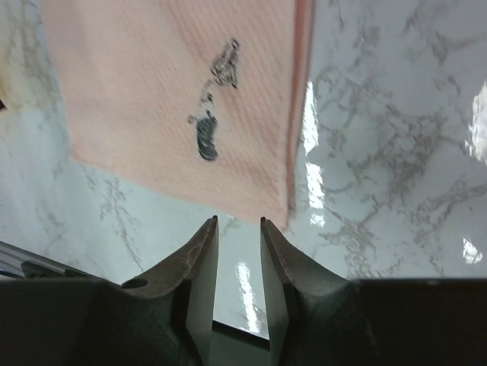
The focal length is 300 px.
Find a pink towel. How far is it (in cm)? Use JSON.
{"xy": [183, 91], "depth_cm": 22.1}
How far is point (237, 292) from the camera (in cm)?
26.4
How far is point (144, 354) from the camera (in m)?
0.052
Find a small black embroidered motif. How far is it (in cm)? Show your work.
Location: (207, 125)
Opposite edges: (206, 116), (207, 160)
Size in pixels = sqrt((207 - 206)^2 + (160 - 116)^2) = 44 px
Physical size: about 3.4 cm
Depth = focal length * physical size / size in pixels = 300 * 3.4 / 44 = 23.2 cm
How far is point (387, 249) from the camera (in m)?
0.179
